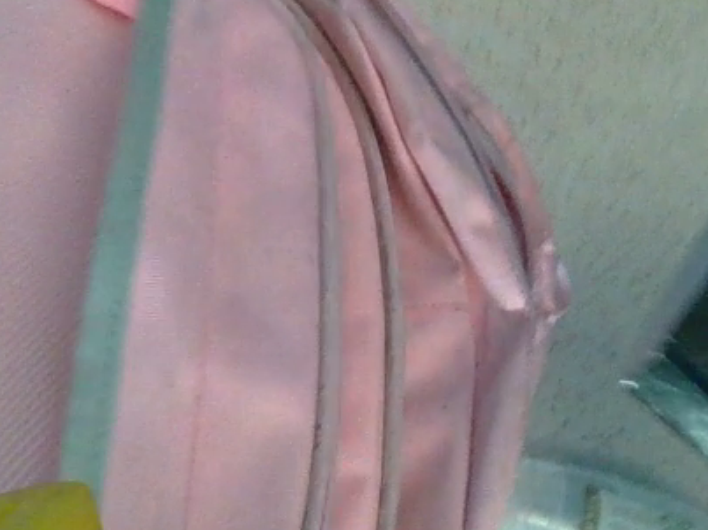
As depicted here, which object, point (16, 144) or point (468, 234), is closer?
point (16, 144)

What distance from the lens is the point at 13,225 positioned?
0.162 meters

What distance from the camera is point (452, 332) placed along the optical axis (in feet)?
0.698

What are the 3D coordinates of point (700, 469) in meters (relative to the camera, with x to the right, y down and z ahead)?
(0.173, 0.103, 0.329)

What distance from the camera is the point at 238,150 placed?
18.4 cm

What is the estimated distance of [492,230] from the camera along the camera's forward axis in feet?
0.722

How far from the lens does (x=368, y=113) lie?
232 millimetres

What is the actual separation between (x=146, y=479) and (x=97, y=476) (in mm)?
10

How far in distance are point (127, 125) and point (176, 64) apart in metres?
0.024

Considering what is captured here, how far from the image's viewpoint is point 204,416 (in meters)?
0.161

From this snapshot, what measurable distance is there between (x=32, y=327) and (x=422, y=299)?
0.109 m

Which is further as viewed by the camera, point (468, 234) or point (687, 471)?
point (687, 471)

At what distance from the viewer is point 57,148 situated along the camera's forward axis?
0.173 m

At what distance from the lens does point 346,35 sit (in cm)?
23.8

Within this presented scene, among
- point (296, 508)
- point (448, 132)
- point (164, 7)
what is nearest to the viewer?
point (296, 508)

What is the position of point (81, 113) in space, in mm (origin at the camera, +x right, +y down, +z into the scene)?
(-69, -38, 178)

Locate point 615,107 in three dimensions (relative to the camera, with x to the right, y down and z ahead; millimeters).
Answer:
(149, -89, 379)

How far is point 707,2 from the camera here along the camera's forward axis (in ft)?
1.485

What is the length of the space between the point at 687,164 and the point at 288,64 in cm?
28.7

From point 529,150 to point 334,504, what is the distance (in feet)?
0.744

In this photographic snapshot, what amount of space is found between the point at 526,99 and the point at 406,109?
0.476ft

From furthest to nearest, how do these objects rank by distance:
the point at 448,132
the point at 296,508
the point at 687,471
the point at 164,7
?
the point at 687,471
the point at 448,132
the point at 164,7
the point at 296,508

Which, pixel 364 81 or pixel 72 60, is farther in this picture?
pixel 364 81
